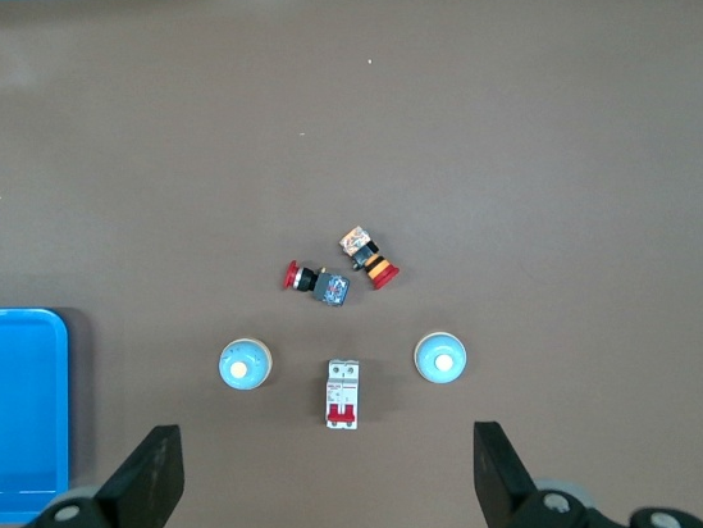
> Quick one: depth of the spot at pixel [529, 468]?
62.7 centimeters
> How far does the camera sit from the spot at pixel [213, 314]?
64.0 centimeters
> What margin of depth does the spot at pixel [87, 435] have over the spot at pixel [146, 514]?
52.1 centimeters
